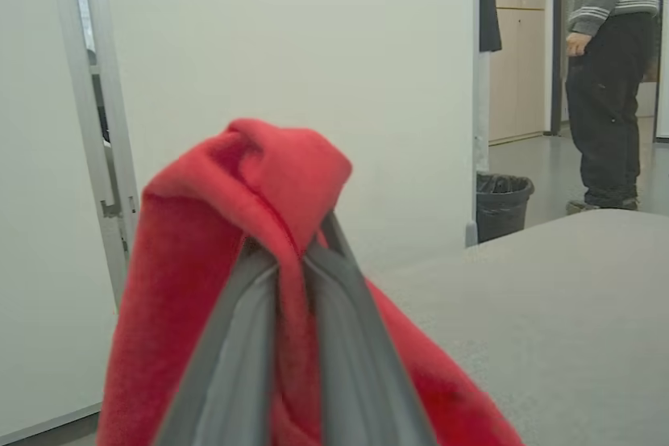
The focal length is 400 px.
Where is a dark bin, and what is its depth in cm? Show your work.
Pixel: (502, 191)
Endpoints: (476, 208), (525, 208)
Span in pixels = 525 − 476 = 49 px
Actual span ≈ 15.3 cm
Depth = focal length × actual span ÷ span in pixels = 400 × 15.3 ÷ 49 = 124.9 cm
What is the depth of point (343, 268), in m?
0.08
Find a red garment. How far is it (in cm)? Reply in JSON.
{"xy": [251, 185], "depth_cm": 8.6}
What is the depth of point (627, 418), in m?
0.34
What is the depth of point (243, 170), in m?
0.09
